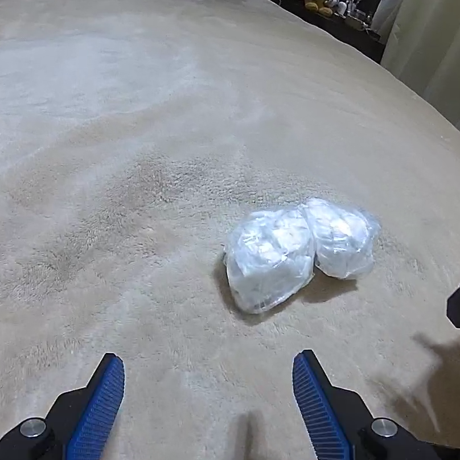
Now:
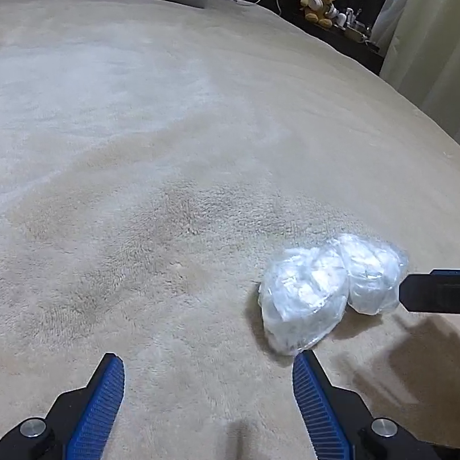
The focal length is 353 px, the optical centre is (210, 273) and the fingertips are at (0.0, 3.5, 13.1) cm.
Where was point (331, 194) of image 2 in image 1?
[308, 167]
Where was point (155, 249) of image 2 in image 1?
[127, 214]
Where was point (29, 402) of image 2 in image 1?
[4, 347]
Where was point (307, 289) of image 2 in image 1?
[267, 247]
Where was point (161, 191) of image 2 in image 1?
[135, 161]
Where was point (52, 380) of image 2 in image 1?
[26, 328]
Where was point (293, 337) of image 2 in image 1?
[257, 295]
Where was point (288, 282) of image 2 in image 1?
[250, 241]
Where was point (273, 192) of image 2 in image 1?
[245, 162]
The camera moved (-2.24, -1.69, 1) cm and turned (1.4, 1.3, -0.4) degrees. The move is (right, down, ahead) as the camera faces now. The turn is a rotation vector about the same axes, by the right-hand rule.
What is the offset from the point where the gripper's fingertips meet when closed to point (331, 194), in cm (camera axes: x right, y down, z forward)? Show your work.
In image 1: (308, 167)
Lens distortion: small
With the camera's turn undone = (308, 167) rotated by (-1.4, -1.3, 0.4) degrees = (299, 178)
Parallax in x = 299 - 331 = -32 px
Pixels from centre = 299 - 210 = 89 px
Depth = (focal length × move right - pixels from centre × move ahead) / parallax = (353 × (-2.24) - 89 × 1) / (-32) = (-790.72 - 89) / (-32) = -879.72 / (-32) = 27.5 cm
Right of the camera ≈ 10.0 cm
Down from the camera ≈ -6.5 cm
From the fingertips = (right, down, depth) - fingertips = (10.0, -6.5, 27.5) - (0.0, 3.5, 13.1) = (10.0, -10.0, 14.4) cm
Between the fingers? no
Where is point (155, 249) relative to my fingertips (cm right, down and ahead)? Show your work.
In image 1: (127, 214)
Lens distortion: small
With the camera's turn undone = (127, 214) rotated by (-1.4, -1.3, 0.4) degrees = (119, 222)
Parallax in x = 119 - 155 = -36 px
Pixels from centre = 119 - 210 = -91 px
Depth = (focal length × move right - pixels from centre × move ahead) / parallax = (353 × (-2.24) - (-91) × 1) / (-36) = (-790.72 - (-91)) / (-36) = -699.72 / (-36) = 19.4 cm
Right of the camera = (x - centre x) × depth / focal length = (155 - 210) × 19.4 / 353 = -3.0 cm
Down from the camera = (y - centre y) × depth / focal length = (249 - 273) × 19.4 / 353 = -1.3 cm
From the fingertips = (right, down, depth) - fingertips = (-3.0, -1.3, 19.4) - (0.0, 3.5, 13.1) = (-3.0, -4.8, 6.3) cm
Between the fingers? no
